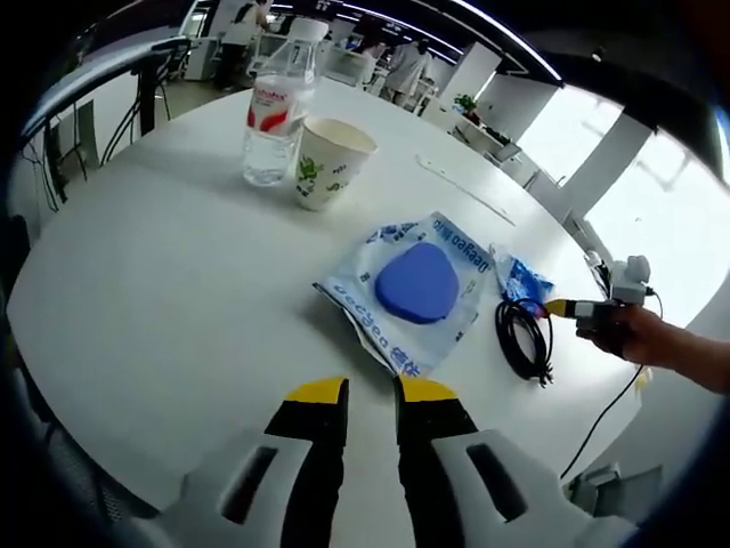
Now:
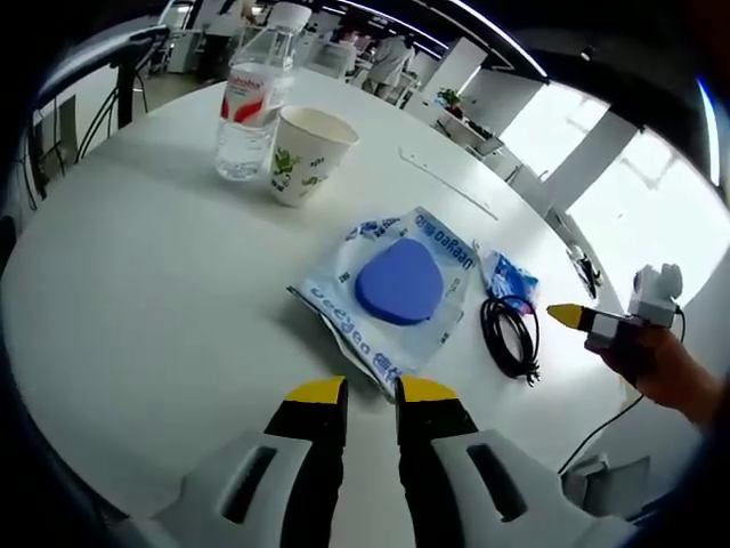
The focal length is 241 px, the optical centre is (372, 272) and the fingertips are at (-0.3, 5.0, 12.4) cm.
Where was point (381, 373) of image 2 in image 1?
[398, 366]
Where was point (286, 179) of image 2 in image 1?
[311, 185]
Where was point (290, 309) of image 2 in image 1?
[314, 304]
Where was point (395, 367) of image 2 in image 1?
[411, 361]
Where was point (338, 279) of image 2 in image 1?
[359, 278]
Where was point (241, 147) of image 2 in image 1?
[267, 155]
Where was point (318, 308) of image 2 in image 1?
[341, 303]
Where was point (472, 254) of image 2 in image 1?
[488, 257]
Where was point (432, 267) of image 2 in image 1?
[449, 270]
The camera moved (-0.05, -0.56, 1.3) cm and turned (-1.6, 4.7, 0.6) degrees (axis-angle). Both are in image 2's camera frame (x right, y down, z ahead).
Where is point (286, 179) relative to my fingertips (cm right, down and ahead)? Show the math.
Same point in image 1: (311, 185)
Lens distortion: small
With the camera's turn undone = (311, 185) rotated by (1.6, -4.7, -0.6) degrees = (288, 176)
Shift in y = 176 − 179 = -3 px, too small to triangulate
Depth ≈ 19.0 cm
Right of the camera ≈ -7.5 cm
Down from the camera ≈ -8.1 cm
Offset = (right, down, depth) − fingertips = (-7.5, -8.1, 19.0) − (-0.3, 5.0, 12.4) = (-7.2, -13.1, 6.6) cm
Is that point where the fingertips would close? no
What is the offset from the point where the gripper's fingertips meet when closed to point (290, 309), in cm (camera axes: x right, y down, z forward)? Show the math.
Same point in image 1: (314, 304)
Lens distortion: small
With the camera's turn undone = (314, 304) rotated by (1.6, -4.7, -0.6) degrees = (293, 299)
Shift in y = 299 − 309 = -10 px
Pixels from centre = 299 − 272 = 27 px
Depth = (focal length × move down − pixels from centre × move ahead) / shift = (241 × (-0.56) − 27 × 1.3) / (-10) = (-134.96 − 35.1) / (-10) = -170.06 / (-10) = 17.0 cm
Right of the camera ≈ -6.1 cm
Down from the camera ≈ 2.8 cm
Offset = (right, down, depth) − fingertips = (-6.1, 2.8, 17.0) − (-0.3, 5.0, 12.4) = (-5.8, -2.2, 4.6) cm
Is that point where the fingertips would close? no
